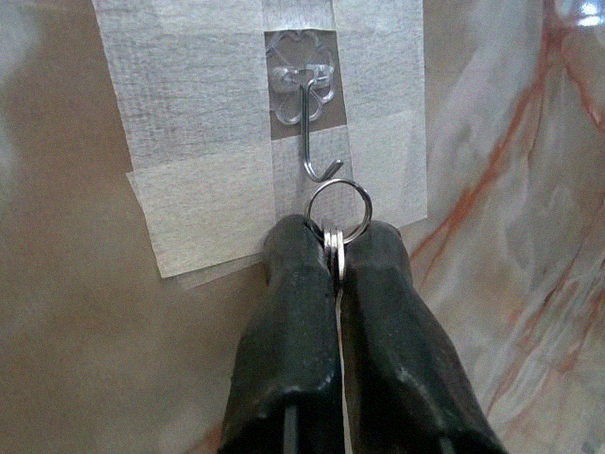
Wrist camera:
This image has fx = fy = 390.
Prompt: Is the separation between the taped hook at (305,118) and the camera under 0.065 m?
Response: No

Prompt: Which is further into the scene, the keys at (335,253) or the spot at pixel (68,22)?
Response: The keys at (335,253)

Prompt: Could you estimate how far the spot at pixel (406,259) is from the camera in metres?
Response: Approximately 0.098 m

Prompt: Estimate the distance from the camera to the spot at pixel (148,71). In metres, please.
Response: Approximately 0.082 m

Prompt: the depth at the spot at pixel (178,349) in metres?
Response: Approximately 0.110 m

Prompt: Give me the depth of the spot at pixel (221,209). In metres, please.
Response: Approximately 0.102 m

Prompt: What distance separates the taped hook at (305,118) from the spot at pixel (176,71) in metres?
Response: Approximately 0.037 m

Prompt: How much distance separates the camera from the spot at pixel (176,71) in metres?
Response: Approximately 0.085 m

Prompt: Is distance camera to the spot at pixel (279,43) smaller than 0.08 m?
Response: No

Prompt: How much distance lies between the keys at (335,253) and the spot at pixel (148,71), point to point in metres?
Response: Approximately 0.062 m

